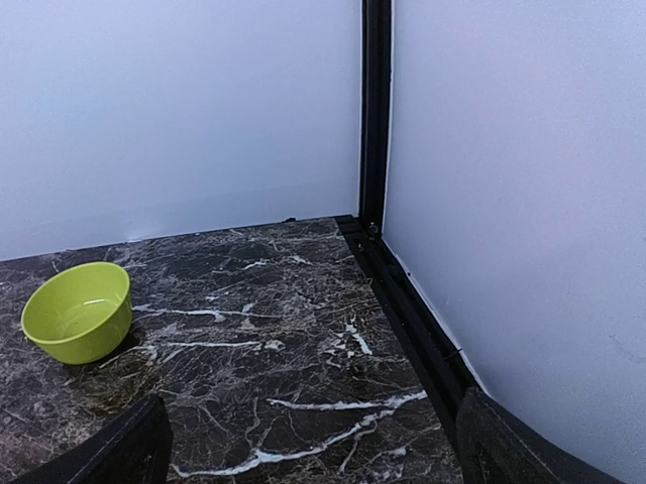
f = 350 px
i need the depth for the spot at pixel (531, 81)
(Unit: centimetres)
about 18.9 cm
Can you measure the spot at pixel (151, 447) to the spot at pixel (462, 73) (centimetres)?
about 33.6 cm
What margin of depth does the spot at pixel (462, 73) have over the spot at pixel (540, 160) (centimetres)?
about 6.9 cm
